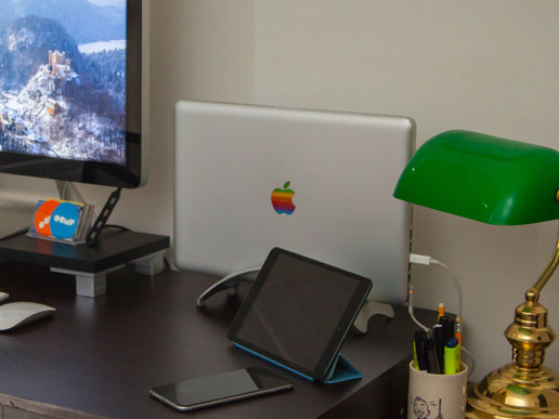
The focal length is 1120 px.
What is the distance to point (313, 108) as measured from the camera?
180 cm

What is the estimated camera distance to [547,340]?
61.5 inches

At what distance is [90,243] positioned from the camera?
185cm

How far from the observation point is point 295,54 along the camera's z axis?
1.90 m

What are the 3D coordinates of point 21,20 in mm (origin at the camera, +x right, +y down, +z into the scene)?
(-429, -315, 1850)

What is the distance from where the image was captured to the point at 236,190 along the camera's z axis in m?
1.77

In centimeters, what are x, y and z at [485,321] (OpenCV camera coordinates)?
(33, 18, 180)

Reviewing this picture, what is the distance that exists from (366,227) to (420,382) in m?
0.27

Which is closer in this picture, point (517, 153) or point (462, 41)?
point (517, 153)

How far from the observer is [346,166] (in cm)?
167

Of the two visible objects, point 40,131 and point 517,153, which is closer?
point 517,153

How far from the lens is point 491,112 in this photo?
1.75 m

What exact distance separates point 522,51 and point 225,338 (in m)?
0.62

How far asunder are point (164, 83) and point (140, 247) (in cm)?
33

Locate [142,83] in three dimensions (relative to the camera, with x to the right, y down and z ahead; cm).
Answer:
(-22, -20, 178)

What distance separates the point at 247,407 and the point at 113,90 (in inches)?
26.4

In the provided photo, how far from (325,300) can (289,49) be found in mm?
553

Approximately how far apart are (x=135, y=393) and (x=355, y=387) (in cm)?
28

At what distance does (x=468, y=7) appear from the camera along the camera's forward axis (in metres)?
1.74

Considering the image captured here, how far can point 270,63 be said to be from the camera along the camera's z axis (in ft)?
6.31
